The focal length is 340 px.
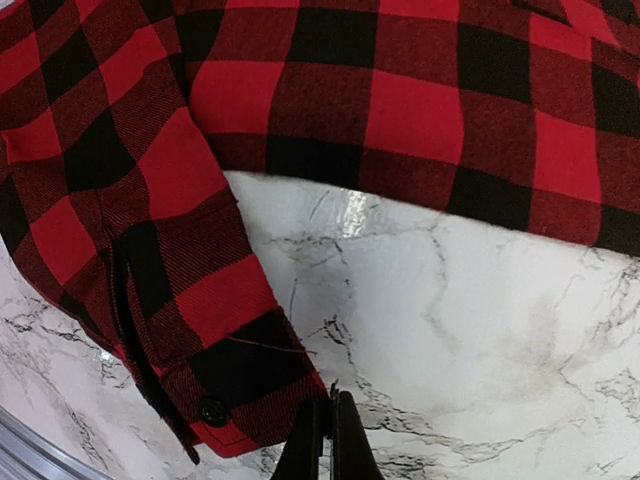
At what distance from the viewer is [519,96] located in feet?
0.427

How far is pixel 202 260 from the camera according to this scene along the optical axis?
4.58 inches

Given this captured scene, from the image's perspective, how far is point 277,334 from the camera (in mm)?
109

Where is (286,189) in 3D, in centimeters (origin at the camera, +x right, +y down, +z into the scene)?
(-1.1, -2.0, 14.5)

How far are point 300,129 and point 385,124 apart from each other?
0.033 metres

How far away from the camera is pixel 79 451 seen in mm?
147

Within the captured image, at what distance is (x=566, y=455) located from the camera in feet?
0.415

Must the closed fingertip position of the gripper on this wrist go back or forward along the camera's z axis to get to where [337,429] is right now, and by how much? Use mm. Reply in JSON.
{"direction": "back", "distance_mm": 21}

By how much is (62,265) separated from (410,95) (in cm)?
16.6

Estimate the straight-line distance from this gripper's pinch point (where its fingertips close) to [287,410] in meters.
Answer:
0.014

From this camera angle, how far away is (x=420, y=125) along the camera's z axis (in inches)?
5.03

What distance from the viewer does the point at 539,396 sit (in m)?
0.131

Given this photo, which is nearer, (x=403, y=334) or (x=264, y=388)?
(x=264, y=388)

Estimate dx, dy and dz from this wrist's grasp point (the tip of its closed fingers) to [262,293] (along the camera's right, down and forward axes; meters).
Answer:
(-0.018, -0.033, 0.020)

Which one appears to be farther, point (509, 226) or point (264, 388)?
point (509, 226)

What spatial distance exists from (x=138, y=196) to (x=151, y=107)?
41mm

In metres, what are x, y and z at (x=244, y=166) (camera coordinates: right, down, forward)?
(-0.029, -0.030, 0.143)

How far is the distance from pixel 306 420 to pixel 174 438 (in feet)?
0.358

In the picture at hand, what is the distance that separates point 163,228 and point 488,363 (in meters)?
0.150

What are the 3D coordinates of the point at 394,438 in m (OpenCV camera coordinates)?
(0.038, 0.092, 0.136)

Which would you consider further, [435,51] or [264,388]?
[435,51]

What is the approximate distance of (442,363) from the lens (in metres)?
0.136

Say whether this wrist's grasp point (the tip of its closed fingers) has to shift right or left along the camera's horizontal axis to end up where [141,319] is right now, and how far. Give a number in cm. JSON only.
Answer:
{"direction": "left", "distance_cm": 6.2}

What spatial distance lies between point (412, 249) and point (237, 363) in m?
0.083

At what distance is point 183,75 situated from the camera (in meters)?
0.139
